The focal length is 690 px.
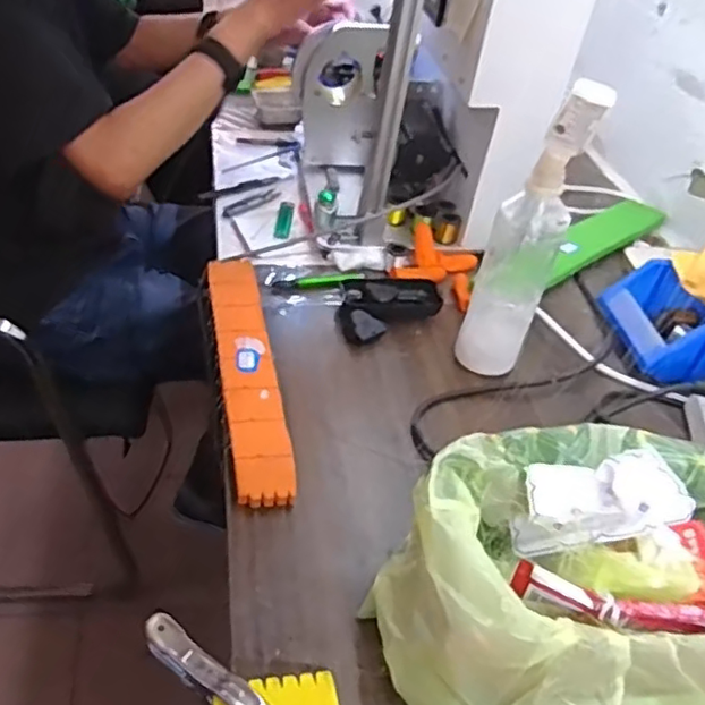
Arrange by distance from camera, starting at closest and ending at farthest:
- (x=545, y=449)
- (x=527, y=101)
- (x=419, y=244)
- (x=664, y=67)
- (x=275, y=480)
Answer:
1. (x=545, y=449)
2. (x=275, y=480)
3. (x=527, y=101)
4. (x=419, y=244)
5. (x=664, y=67)

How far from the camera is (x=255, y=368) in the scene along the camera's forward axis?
0.67m

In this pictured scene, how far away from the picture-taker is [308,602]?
0.51 meters

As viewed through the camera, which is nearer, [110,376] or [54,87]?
[54,87]

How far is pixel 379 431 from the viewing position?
65.7 cm

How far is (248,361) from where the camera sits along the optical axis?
677 mm

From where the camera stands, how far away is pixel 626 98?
1092 mm

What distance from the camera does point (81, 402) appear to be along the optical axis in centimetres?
89.5

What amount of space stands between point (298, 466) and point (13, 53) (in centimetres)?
58.9

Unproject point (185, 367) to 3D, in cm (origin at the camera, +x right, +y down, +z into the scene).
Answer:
(-24.2, 2.3, 95.8)

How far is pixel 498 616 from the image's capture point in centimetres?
40.2

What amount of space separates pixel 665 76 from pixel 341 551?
812 millimetres

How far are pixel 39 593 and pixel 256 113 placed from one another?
2.953ft

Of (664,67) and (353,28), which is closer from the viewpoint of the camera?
(353,28)

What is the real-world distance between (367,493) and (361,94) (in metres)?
0.57

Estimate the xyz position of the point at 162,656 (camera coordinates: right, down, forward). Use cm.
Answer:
(-13.4, 21.3, 45.7)

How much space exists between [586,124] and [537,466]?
273 millimetres

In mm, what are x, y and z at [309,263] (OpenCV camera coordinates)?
(-57, -105, 845)

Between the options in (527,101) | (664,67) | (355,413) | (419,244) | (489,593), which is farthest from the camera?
(664,67)

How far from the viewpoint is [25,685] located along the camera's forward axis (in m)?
1.08

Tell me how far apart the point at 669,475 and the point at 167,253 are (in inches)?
32.98

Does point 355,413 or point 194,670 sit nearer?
point 194,670

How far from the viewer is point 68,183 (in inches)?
33.65
